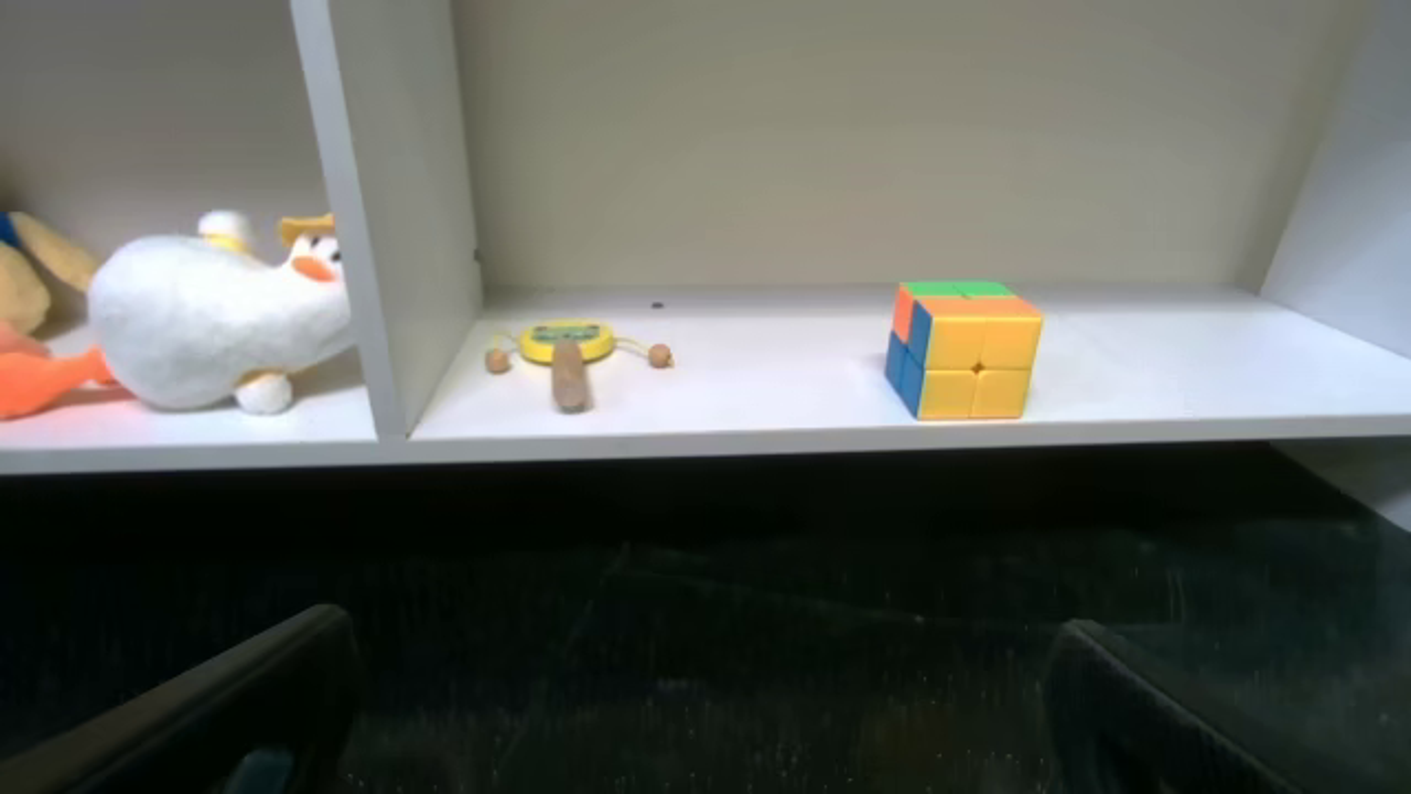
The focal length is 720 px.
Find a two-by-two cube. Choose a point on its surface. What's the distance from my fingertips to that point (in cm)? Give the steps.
Where the fingertips would meet: pixel (704, 626), depth ≈ 9.9 cm
Two-by-two cube: pixel (962, 351), depth ≈ 31.9 cm
Ahead = object depth − fingertip depth = 31.9 − 9.9 = 22.0 cm
Right of the fingertips ≈ 11.5 cm
Down from the fingertips ≈ -5.4 cm
Distance = √(ahead² + right² + down²) = √(22.0² + 11.5² + (-5.4)²) = 25.4 cm
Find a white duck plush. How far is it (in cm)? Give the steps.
Pixel: (212, 320)
Opposite edges: (174, 237), (176, 409)
Size in the image = √((176 − 174)² + (409 − 237)²) = 172 px
True size ≈ 7.4 cm
Distance from the camera = focal length × true size / size in the image = 720 × 7.4 / 172 = 31.0 cm
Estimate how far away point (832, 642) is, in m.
0.34
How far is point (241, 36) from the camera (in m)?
0.40
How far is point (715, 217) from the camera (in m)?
0.48
